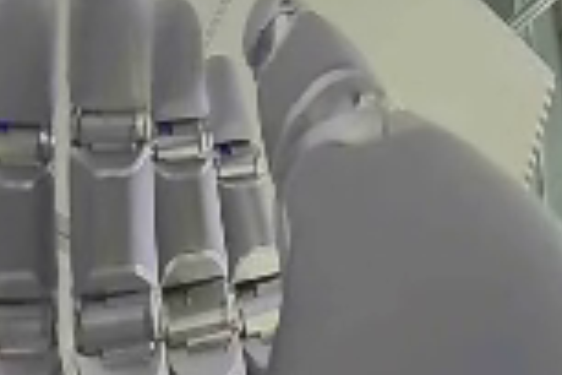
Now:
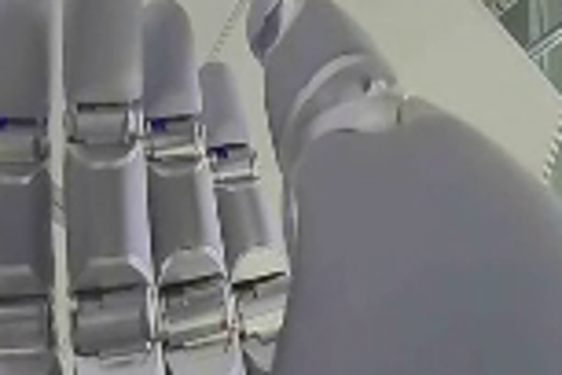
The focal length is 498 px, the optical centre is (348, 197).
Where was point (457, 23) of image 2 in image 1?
[437, 4]
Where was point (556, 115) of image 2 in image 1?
[542, 87]
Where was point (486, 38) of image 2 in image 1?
[467, 14]
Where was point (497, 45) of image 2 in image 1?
[479, 21]
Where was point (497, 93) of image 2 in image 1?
[482, 69]
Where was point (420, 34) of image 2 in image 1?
[401, 19]
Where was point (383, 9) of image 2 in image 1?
out of view
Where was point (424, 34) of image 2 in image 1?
[404, 19]
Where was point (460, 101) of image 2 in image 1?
[445, 80]
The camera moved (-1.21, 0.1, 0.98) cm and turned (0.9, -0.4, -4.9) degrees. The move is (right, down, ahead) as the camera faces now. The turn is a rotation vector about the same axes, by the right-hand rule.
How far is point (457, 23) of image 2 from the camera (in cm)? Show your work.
Same point in image 1: (437, 4)
Lens distortion: too large to triangulate
Depth ≈ 133.6 cm
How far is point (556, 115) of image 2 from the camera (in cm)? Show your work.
Same point in image 1: (542, 87)
Lens distortion: too large to triangulate
Depth ≈ 148.5 cm
